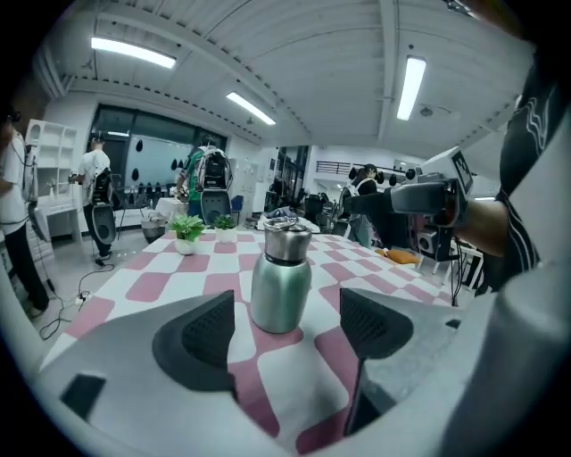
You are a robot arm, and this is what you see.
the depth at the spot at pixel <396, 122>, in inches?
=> I'd say 72.4 in.
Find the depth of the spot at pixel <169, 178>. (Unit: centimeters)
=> Roughly 255.8 cm.
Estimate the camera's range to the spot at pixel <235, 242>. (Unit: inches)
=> 16.7 in or so.
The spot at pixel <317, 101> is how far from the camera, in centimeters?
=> Maybe 197.4 cm.
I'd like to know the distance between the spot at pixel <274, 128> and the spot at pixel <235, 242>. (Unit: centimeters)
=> That's roughly 408.3 cm.
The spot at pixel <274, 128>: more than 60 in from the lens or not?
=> yes
